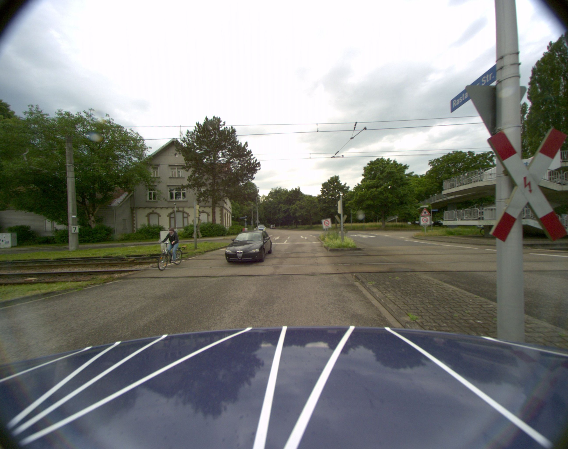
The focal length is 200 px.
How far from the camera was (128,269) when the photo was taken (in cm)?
986

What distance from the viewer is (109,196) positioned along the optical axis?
24291 mm

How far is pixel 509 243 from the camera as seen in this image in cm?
1143

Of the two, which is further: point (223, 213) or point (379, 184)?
point (379, 184)

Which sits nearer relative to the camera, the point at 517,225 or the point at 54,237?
the point at 517,225

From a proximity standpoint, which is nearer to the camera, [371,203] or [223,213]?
[223,213]

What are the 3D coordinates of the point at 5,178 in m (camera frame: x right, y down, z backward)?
(-26.97, -4.67, -19.26)

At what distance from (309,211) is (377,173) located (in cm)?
2199

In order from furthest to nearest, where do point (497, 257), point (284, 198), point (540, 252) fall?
point (284, 198) → point (540, 252) → point (497, 257)

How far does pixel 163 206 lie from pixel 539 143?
35326mm

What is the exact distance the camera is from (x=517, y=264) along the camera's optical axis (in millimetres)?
6691

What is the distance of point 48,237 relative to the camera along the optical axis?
2338cm

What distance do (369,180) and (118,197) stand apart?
38626mm

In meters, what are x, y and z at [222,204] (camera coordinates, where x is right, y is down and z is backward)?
(-10.07, -3.54, -31.95)

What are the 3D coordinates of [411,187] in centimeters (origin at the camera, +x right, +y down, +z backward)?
(2144, -669, -3381)

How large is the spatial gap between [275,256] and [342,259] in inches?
176

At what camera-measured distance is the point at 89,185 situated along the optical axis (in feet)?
67.6

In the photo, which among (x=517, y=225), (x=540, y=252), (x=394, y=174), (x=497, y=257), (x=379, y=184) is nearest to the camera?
(x=497, y=257)

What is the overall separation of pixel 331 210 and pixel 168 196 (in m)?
30.8

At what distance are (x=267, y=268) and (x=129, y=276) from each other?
5.36m

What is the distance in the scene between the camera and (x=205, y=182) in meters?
28.5

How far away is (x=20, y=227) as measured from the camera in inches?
903

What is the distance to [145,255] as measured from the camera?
1231 cm
